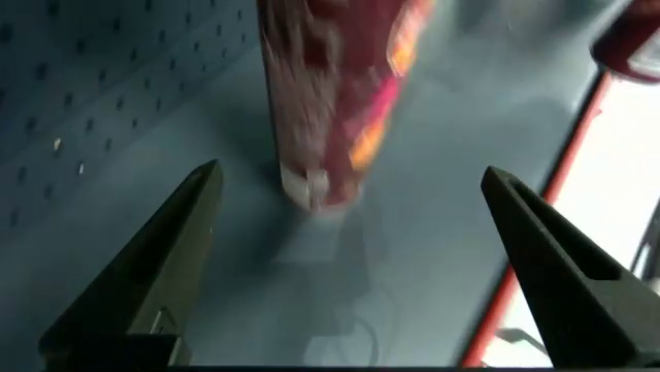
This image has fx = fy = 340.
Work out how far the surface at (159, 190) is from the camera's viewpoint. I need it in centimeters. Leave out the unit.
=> 26
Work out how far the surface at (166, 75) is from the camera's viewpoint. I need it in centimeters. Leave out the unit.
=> 26
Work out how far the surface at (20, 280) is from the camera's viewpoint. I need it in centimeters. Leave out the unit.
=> 23
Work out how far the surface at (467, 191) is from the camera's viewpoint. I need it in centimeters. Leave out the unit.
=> 27
